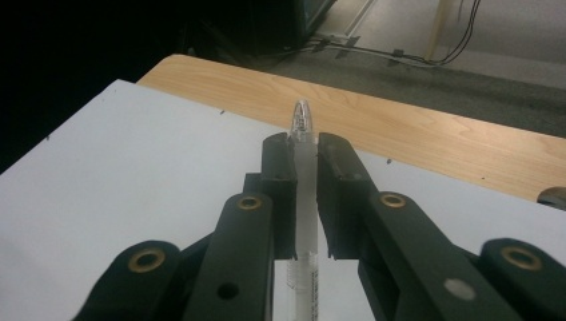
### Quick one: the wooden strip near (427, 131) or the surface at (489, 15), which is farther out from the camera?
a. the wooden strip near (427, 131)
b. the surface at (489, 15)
b. the surface at (489, 15)

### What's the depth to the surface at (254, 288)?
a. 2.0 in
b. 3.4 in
a. 2.0 in

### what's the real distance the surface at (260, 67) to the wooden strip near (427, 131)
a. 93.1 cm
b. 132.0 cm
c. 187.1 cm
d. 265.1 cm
b. 132.0 cm

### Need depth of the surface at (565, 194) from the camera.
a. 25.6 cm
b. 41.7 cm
a. 25.6 cm

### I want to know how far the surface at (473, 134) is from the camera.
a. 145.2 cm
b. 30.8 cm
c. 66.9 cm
b. 30.8 cm

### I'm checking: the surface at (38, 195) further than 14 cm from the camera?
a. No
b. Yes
b. Yes

